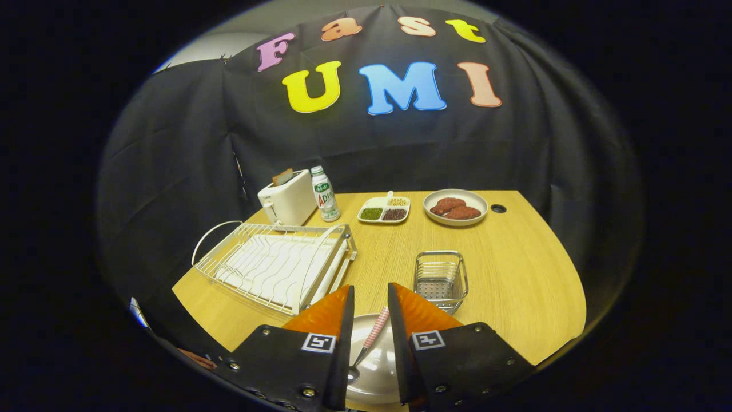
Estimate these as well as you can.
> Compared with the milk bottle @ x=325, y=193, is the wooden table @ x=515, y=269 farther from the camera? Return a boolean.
False
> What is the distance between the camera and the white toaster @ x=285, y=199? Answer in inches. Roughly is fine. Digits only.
20
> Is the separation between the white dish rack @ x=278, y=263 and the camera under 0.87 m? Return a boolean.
True
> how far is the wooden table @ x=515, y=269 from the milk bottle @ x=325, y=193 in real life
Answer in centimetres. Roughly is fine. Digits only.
55
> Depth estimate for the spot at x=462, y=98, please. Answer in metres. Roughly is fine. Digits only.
0.59
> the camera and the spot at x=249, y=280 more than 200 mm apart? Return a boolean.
True
